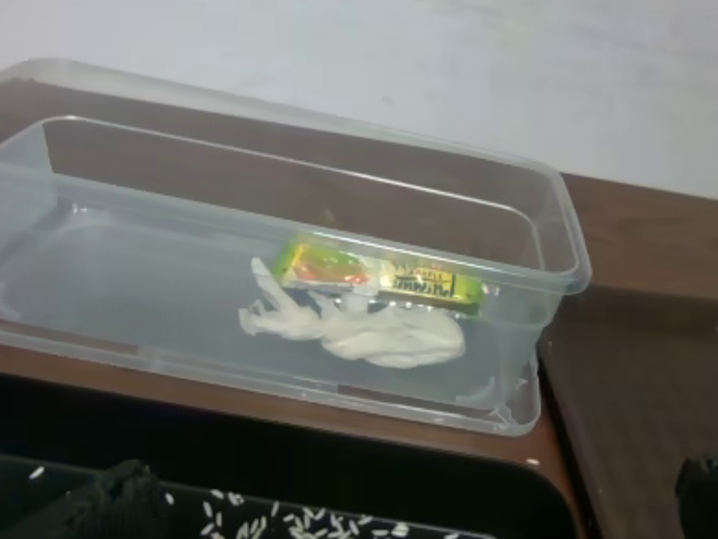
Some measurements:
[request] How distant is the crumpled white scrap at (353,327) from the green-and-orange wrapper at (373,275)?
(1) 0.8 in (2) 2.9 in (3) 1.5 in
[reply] 3
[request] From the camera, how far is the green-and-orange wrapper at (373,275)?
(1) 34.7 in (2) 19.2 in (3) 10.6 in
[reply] 3
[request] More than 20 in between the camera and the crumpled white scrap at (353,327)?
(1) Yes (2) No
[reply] 2
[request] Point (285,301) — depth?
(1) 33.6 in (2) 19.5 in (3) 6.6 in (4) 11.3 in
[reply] 4
